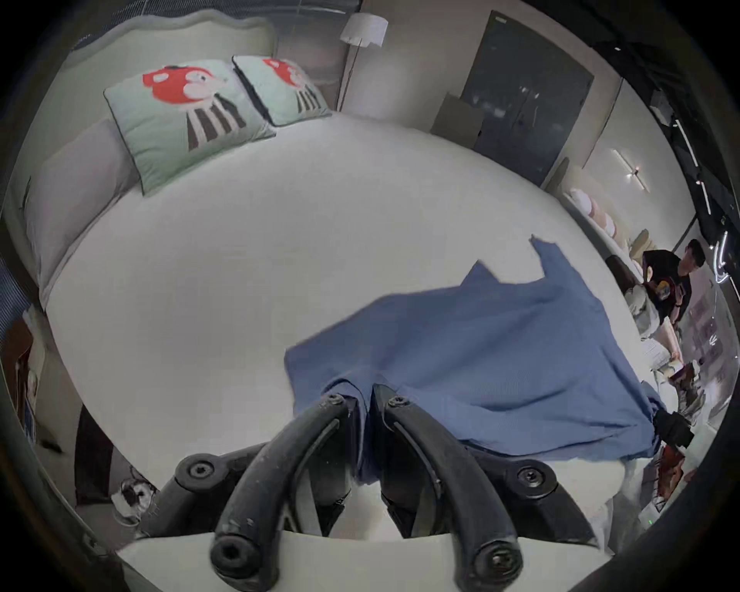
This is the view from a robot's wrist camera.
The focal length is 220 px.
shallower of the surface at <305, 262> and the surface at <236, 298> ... The surface at <236, 298>
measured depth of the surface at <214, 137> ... 32.1 cm
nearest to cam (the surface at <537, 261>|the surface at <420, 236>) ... The surface at <420, 236>
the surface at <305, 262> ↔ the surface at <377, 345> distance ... 12.1 cm
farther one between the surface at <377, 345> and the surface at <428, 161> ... The surface at <428, 161>
